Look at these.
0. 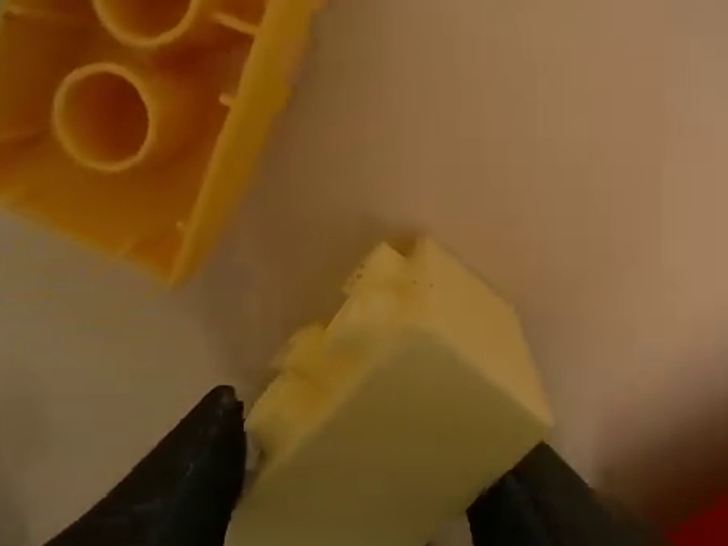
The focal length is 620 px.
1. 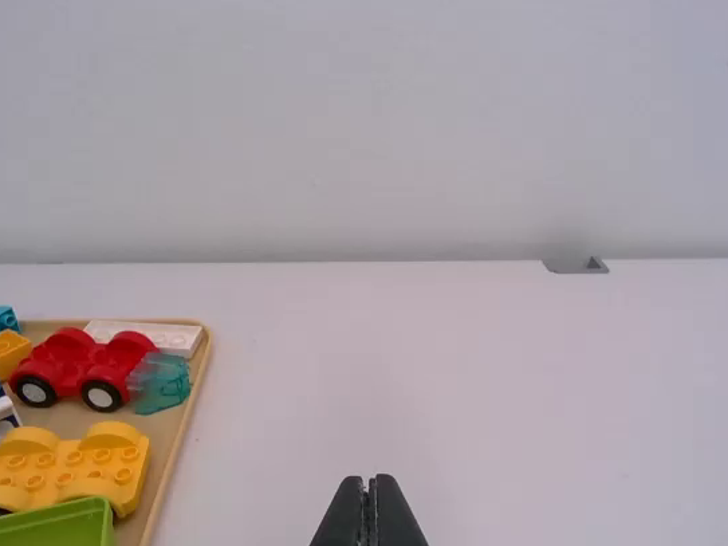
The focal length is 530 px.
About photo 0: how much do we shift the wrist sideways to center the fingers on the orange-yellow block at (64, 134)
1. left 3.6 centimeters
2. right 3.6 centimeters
1. left 3.6 centimeters
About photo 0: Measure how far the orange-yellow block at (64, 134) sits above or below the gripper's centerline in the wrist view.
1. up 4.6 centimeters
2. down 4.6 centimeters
1. up 4.6 centimeters
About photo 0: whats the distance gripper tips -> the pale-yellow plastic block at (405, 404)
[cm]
3.1 centimeters
